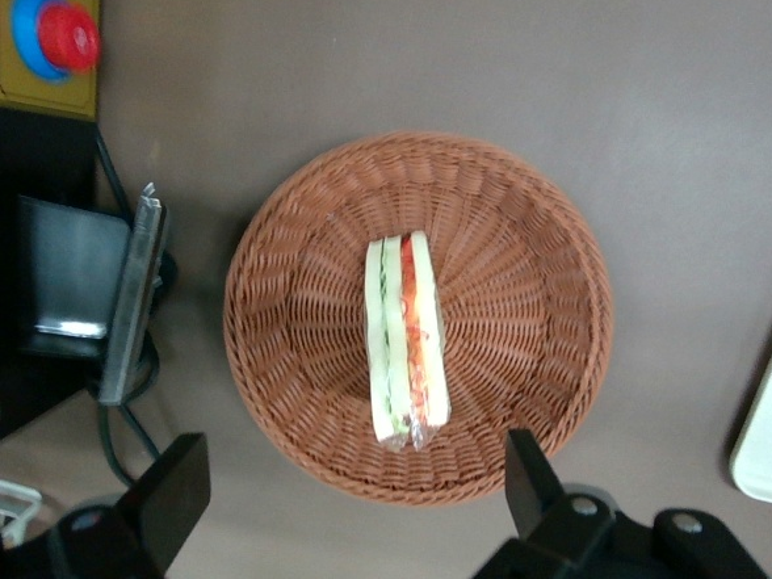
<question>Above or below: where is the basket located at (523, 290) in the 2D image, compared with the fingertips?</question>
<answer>Above.</answer>
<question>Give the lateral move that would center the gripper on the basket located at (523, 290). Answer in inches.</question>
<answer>3.7 to the right</answer>
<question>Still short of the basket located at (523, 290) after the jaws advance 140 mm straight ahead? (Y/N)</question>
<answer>Y.</answer>
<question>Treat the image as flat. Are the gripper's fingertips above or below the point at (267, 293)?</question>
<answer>Below.</answer>
